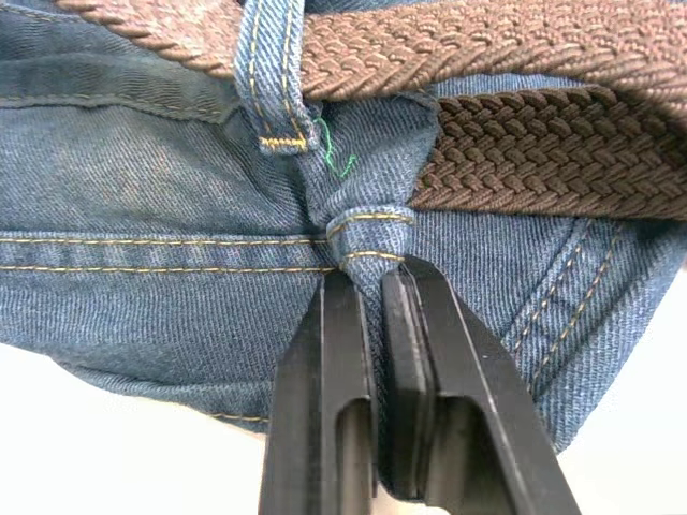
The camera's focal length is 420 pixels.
**Check whether the distance from the camera to the belt @ (x=515, y=149) is below 0.2 meters.**
Yes.

**Taking depth into account, what's the distance between the spot at pixel (x=67, y=341) and the belt @ (x=515, y=149)?**
Close to 0.114 meters.

**Can you tell how far the spot at pixel (x=615, y=26) is from the camera?**
About 0.067 meters.

**how far away is the spot at pixel (x=157, y=192) from the camera in this shot**
That's 0.101 meters.

**What's the range from the camera to the spot at pixel (x=63, y=309)?**
Close to 0.103 meters.

**Which has the lower depth value, the spot at pixel (x=310, y=93) or the spot at pixel (x=38, y=313)?**
The spot at pixel (x=310, y=93) is nearer.

